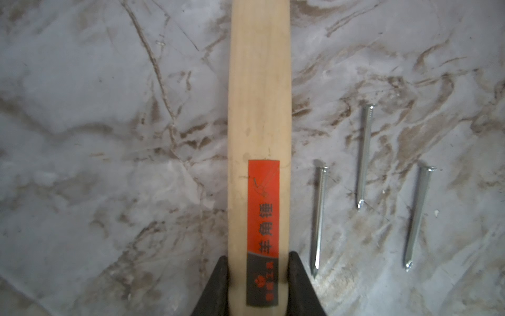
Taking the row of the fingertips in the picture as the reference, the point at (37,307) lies below it.
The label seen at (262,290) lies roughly 0.8 in from the fingertips.
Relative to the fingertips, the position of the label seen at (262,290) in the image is lower.
